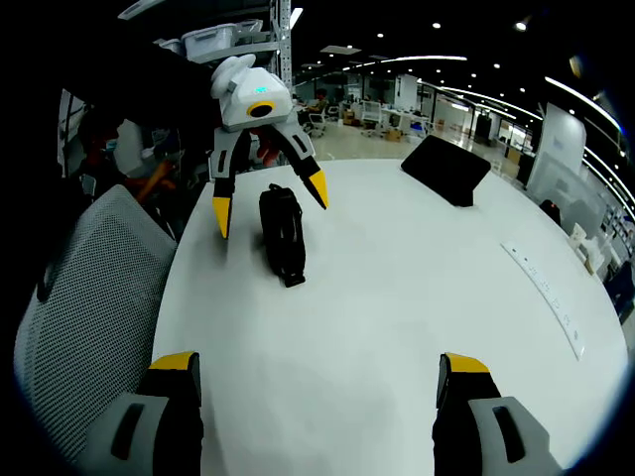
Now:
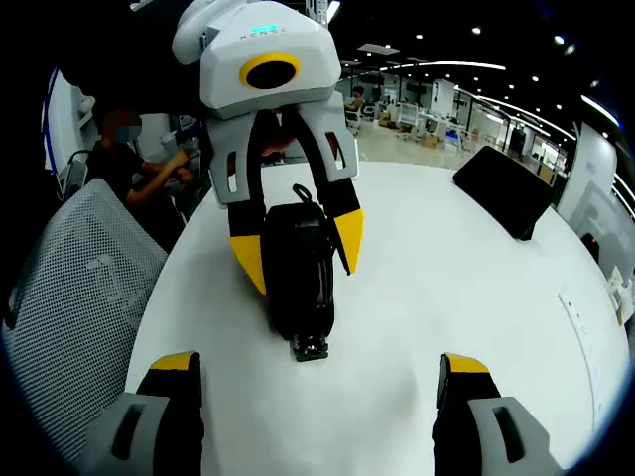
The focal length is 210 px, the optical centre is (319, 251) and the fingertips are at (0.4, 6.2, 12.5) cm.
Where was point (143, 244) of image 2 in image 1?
[158, 240]
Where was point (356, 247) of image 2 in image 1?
[324, 197]
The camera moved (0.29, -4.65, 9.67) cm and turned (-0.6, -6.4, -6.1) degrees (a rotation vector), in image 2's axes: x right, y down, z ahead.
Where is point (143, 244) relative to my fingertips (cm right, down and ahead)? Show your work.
Match in image 1: (158, 240)
Lens distortion: too large to triangulate
Depth by eye ~ 20.9 cm
Right of the camera ~ -23.6 cm
Down from the camera ~ -1.0 cm
From the fingertips = (right, down, depth) - fingertips = (-23.6, -1.0, 20.9) - (0.4, 6.2, 12.5) = (-24.0, -7.2, 8.4) cm
Would the fingertips close on that exact spot? no
